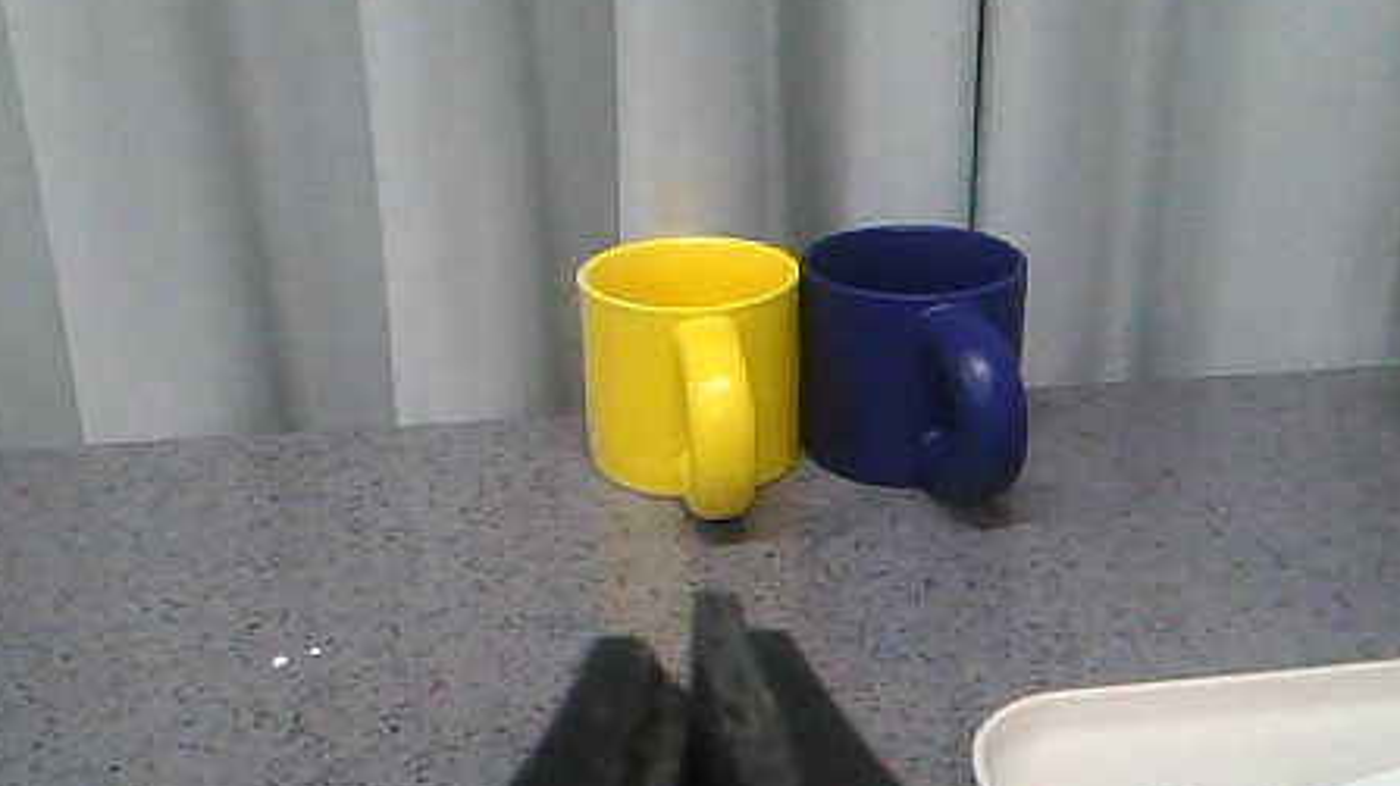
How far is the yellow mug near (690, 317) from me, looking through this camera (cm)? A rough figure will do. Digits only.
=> 57
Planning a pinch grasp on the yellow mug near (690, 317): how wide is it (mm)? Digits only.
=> 83
